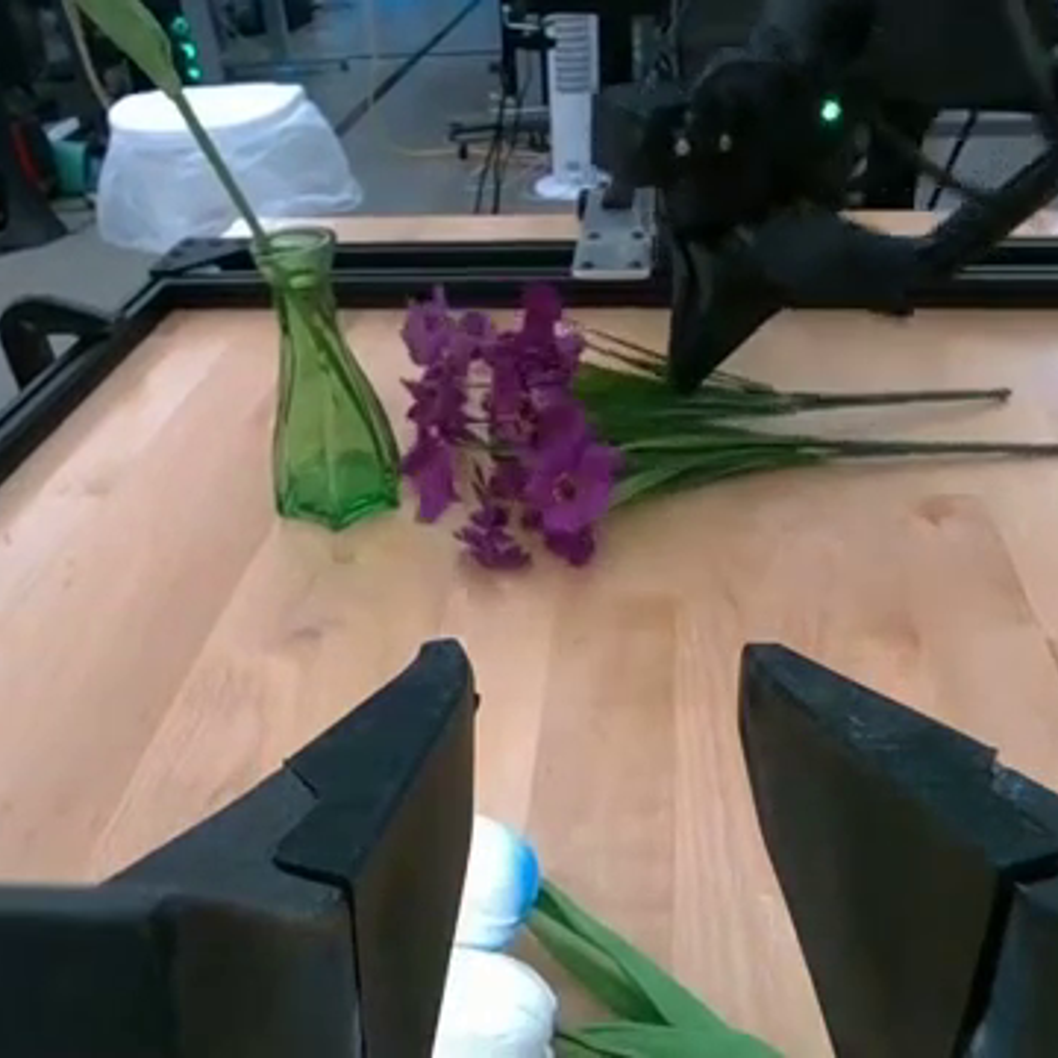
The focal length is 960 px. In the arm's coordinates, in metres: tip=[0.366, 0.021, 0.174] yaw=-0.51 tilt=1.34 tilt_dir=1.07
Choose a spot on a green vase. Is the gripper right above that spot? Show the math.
Green vase: at (327, 398)
Where the gripper would land: below the picture
Offset right in the picture ~ -0.104 m
Offset up in the picture ~ 0.312 m
Picture right, in the arm's axes = (cos(yaw), sin(yaw)) = (cos(-0.51), sin(-0.51)) = (0.873, -0.488)
Picture up, in the arm's axes = (-sin(yaw), cos(yaw)) = (0.488, 0.873)
Move = offset right * picture right + offset up * picture up = -0.104 * (0.873, -0.488) + 0.312 * (0.488, 0.873) = (0.061, 0.323) m
Target = tip + move = (0.366, 0.021) + (0.061, 0.323) = (0.427, 0.344) m
Distance to move = sqrt(0.061**2 + 0.323**2) = 0.329 m
Lined up (within 0.02 m)? 0.329 >= 0.02, so no
